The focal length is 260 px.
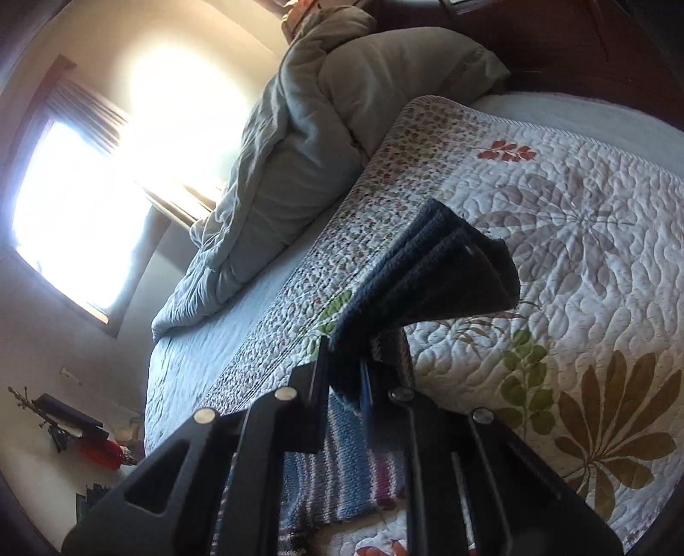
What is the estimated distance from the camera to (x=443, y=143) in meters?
0.325

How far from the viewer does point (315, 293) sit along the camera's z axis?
1.271 feet

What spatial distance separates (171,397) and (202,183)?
115.3 cm

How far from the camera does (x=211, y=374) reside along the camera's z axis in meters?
0.594

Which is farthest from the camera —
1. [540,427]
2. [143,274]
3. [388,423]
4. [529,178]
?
[143,274]

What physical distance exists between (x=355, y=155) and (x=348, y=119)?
0.067 m

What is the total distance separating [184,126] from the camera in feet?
3.712

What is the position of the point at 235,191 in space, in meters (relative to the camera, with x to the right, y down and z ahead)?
(-0.237, -0.196, 0.520)

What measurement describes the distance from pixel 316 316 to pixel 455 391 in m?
0.224

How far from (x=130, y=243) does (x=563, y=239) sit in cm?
209.8

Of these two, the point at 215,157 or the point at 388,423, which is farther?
the point at 215,157

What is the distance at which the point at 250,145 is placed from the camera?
0.490 meters

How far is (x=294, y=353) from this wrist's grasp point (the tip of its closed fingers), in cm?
25.3

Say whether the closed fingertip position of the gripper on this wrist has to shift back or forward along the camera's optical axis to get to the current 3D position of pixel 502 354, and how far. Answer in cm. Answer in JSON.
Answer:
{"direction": "forward", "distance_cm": 4.6}

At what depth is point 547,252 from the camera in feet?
0.583

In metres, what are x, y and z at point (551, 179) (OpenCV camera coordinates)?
(0.218, -0.106, 0.195)

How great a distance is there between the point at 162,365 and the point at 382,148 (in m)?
1.320

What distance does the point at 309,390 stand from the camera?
0.083 meters

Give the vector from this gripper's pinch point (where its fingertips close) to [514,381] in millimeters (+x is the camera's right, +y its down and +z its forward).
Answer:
(129, 40, 28)

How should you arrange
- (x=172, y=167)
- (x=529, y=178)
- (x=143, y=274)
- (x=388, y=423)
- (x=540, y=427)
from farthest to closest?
(x=143, y=274) → (x=172, y=167) → (x=529, y=178) → (x=540, y=427) → (x=388, y=423)

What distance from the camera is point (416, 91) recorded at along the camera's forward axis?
1.105 feet

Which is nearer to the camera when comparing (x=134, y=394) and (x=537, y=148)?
(x=537, y=148)

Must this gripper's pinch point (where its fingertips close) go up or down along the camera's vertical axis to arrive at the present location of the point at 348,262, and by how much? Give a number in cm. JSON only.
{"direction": "up", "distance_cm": 6.2}

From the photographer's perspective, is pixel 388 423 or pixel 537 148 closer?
pixel 388 423

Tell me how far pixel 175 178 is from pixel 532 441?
1707 mm

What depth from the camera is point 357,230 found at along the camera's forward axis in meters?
0.385

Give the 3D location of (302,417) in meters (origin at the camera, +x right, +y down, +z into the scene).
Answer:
(-0.013, 0.043, 0.074)
